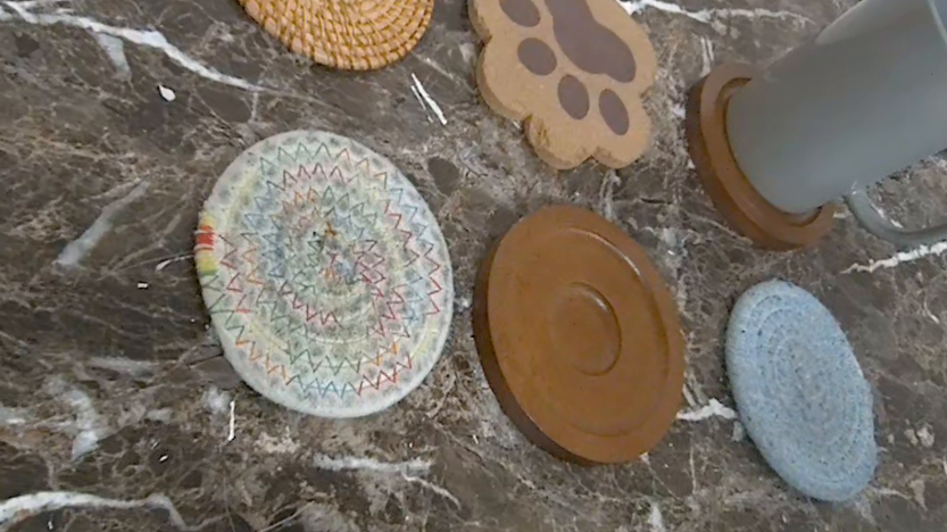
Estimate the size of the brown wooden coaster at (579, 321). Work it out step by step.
Physical size ≈ 10.7 cm
Opposite edges: (513, 227), (647, 450)
Size in pixels = √((647 - 513)² + (450 - 227)²) = 260 px
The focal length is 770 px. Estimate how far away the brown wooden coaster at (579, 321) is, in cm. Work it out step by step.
Depth = focal length × physical size / size in pixels = 770 × 10.7 / 260 = 31.7 cm
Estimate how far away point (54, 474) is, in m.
0.23
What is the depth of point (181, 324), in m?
0.27
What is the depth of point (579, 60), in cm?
39.6
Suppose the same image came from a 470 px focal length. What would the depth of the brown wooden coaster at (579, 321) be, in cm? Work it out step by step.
Depth = focal length × physical size / size in pixels = 470 × 10.7 / 260 = 19.3 cm
